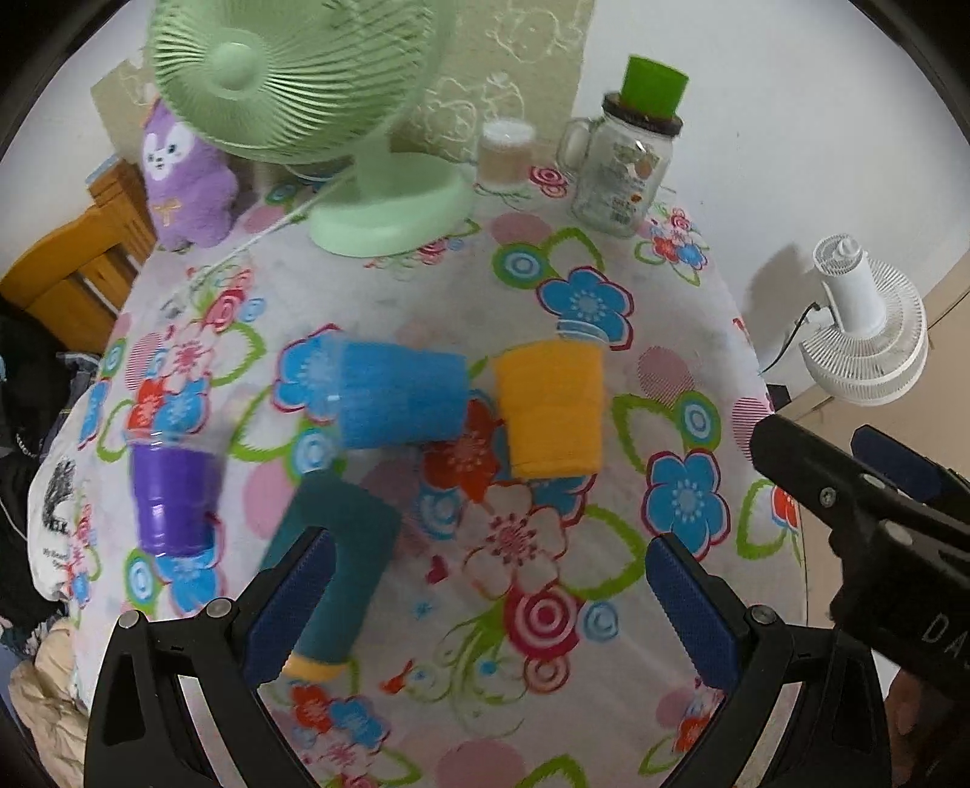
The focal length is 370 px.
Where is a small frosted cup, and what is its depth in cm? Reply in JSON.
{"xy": [502, 151], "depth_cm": 29.6}
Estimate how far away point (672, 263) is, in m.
0.327
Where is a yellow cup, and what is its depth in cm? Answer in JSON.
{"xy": [548, 408], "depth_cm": 19.7}
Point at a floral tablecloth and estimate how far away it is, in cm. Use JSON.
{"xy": [546, 606], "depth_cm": 21.0}
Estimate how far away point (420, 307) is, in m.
0.283
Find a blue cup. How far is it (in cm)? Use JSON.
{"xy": [396, 394], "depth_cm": 19.4}
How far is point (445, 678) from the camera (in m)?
0.189
